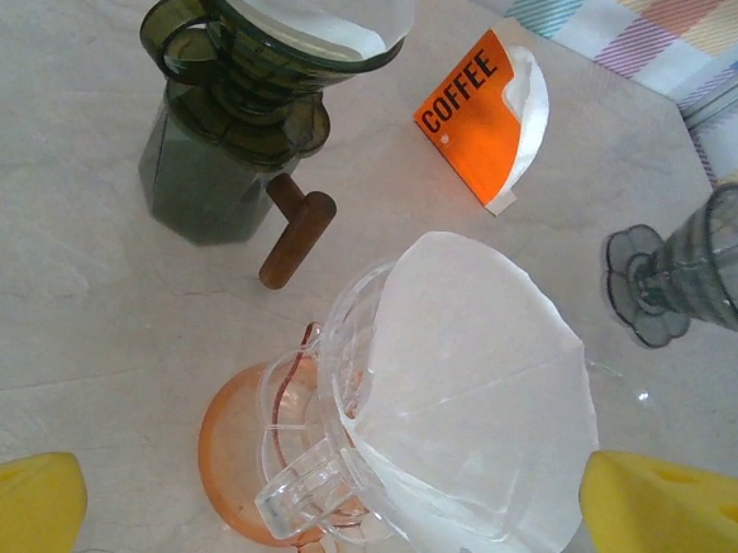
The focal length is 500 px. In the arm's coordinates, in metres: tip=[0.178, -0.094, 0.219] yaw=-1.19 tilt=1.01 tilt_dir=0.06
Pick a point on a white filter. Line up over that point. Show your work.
White filter: pixel (475, 391)
Going straight down, the gripper lands at: (150, 524)
Error right in the image: about 0.091 m
Error up in the image: about 0.042 m
Image right, in the arm's axes = (cos(yaw), sin(yaw)) = (cos(-1.19), sin(-1.19)) = (0.372, -0.928)
Image up, in the arm's axes = (-sin(yaw), cos(yaw)) = (0.928, 0.372)
Move = error right * image right + error up * image up = 0.091 * (0.372, -0.928) + 0.042 * (0.928, 0.372) = (0.073, -0.069) m
Goal = tip + move = (0.178, -0.094) + (0.073, -0.069) = (0.251, -0.163) m
Length of the move = sqrt(0.073^2 + (-0.069)^2) = 0.100 m
Lined up before the move (within 0.02 m)? 0.100 >= 0.02, so no
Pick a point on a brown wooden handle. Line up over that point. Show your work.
Brown wooden handle: pixel (299, 233)
Going straight down, the gripper lands at: (150, 524)
Error right in the image: about 0.047 m
Error up in the image: about 0.147 m
Image right, in the arm's axes = (cos(yaw), sin(yaw)) = (cos(-1.19), sin(-1.19)) = (0.372, -0.928)
Image up, in the arm's axes = (-sin(yaw), cos(yaw)) = (0.928, 0.372)
Move = error right * image right + error up * image up = 0.047 * (0.372, -0.928) + 0.147 * (0.928, 0.372) = (0.154, 0.011) m
Goal = tip + move = (0.178, -0.094) + (0.154, 0.011) = (0.332, -0.083) m
Length of the move = sqrt(0.154^2 + 0.011^2) = 0.154 m
Lined up before the move (within 0.02 m)? 0.154 >= 0.02, so no
